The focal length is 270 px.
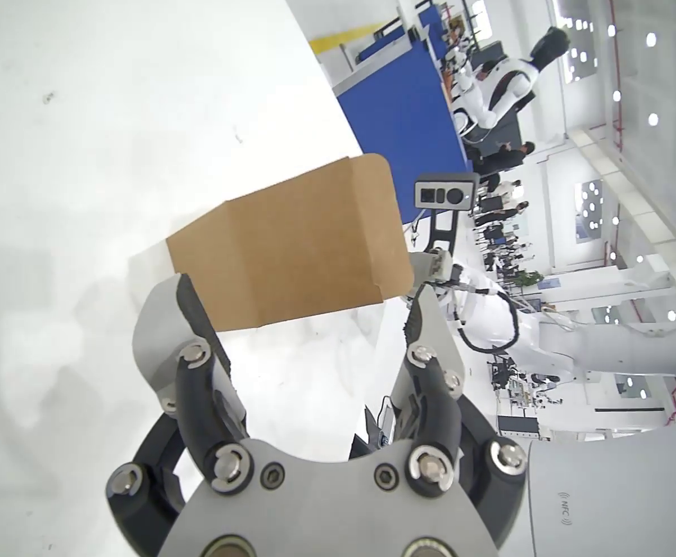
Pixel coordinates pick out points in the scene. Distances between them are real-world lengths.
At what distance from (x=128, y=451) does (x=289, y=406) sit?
0.149 meters

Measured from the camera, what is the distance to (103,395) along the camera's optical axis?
0.155 metres

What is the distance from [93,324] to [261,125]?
0.906ft

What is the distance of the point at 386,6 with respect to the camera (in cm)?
355.3

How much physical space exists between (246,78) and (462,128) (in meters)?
2.320

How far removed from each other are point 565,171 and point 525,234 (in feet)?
5.480

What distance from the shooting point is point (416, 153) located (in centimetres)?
105.0

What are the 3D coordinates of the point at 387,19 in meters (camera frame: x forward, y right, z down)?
(3.495, 0.654, -3.425)

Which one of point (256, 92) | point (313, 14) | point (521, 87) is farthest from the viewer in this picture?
point (313, 14)

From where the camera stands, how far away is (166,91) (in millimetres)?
229

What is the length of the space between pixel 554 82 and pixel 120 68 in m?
8.048

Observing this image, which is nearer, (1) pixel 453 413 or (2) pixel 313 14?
(1) pixel 453 413

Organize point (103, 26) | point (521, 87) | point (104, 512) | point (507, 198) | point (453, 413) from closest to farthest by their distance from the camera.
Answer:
point (453, 413)
point (104, 512)
point (103, 26)
point (521, 87)
point (507, 198)

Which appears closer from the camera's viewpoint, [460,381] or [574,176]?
[460,381]

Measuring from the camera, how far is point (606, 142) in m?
5.648

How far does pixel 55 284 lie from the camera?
0.147 meters

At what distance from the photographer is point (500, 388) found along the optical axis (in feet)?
19.631

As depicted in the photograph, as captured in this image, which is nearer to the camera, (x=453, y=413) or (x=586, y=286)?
(x=453, y=413)

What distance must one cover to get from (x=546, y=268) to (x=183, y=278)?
25.811ft

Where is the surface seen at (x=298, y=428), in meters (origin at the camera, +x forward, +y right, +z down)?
(0.282, -0.043, 0.163)

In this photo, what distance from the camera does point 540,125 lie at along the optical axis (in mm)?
6075

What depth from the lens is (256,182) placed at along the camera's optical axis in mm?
301

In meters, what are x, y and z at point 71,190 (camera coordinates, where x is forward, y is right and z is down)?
(0.161, -0.173, -0.058)
